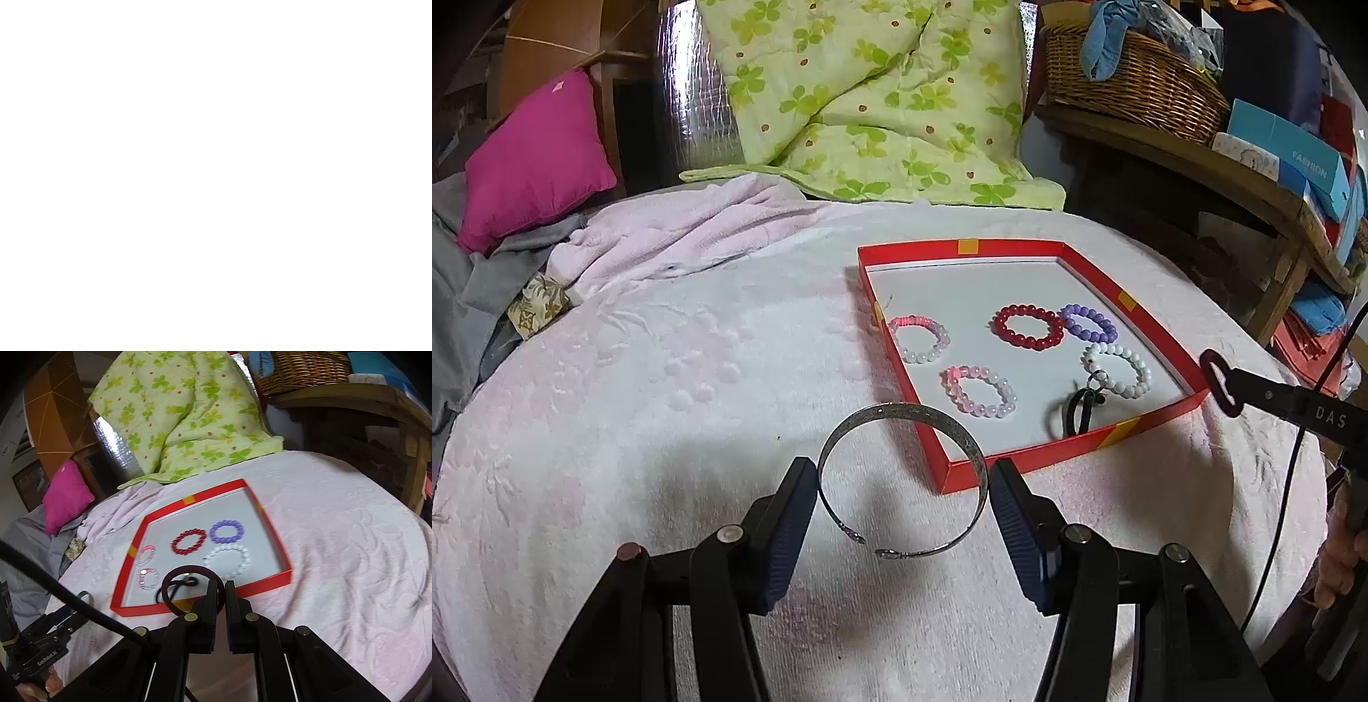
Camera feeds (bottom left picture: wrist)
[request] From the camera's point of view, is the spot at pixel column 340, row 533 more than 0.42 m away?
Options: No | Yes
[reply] No
